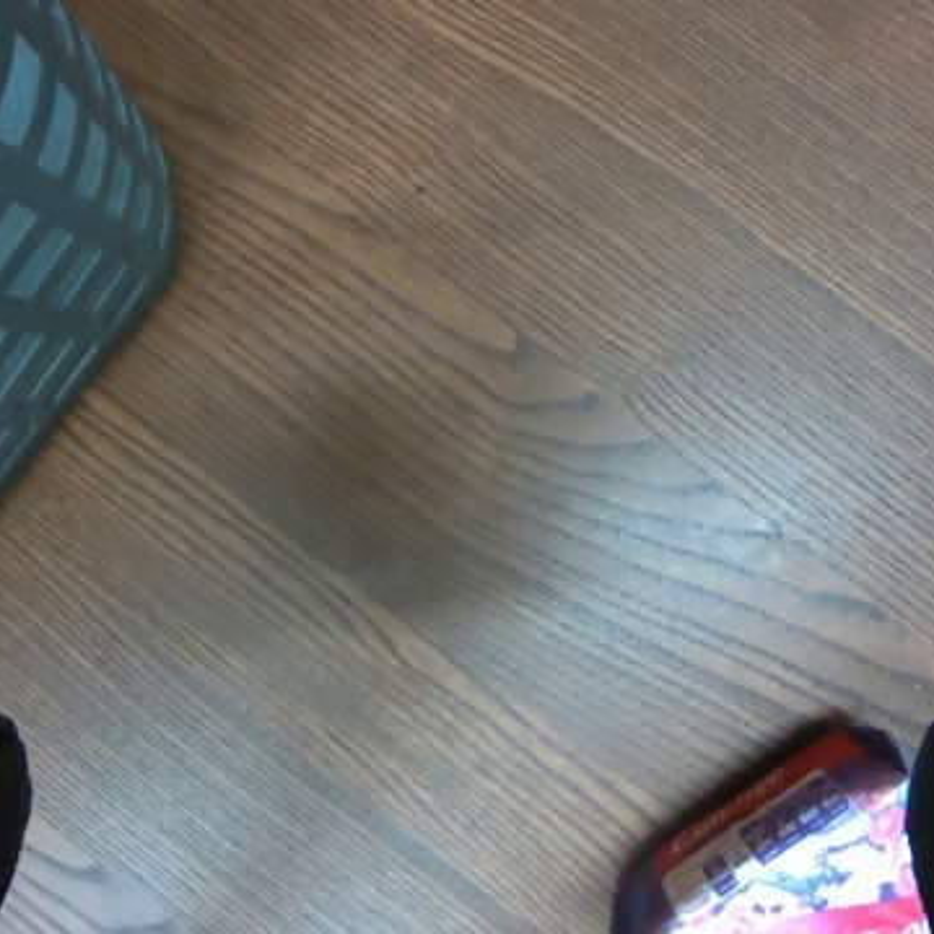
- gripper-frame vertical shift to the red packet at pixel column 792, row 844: 17.5 centimetres down
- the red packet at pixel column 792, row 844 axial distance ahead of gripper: 13.5 centimetres
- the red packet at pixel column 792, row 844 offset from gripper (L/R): 11.7 centimetres right
